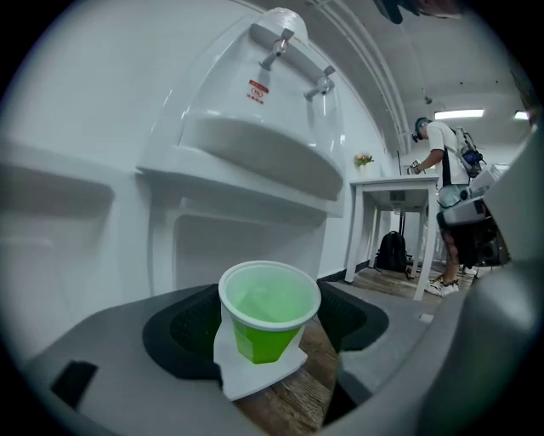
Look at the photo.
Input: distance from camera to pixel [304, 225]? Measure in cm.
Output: 22.2 centimeters
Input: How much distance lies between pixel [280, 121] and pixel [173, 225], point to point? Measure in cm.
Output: 20.4 centimeters
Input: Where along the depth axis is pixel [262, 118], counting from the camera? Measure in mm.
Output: 154 millimeters
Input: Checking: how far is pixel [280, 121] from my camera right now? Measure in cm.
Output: 17.3 centimeters
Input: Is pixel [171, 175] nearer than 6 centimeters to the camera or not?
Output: No
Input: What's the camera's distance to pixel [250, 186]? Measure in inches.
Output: 4.5 inches
